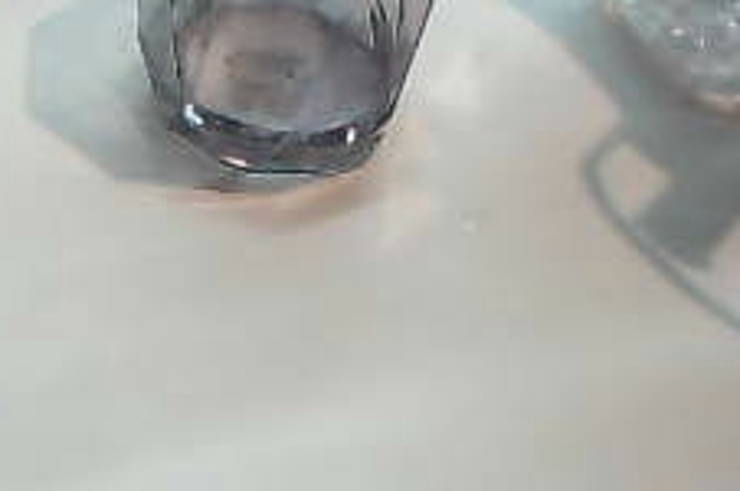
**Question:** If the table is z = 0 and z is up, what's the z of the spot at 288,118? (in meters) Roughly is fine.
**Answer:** 0.02 m

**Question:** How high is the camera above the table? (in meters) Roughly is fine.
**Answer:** 0.27 m

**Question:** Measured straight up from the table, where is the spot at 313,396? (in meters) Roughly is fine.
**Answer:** 0.00 m

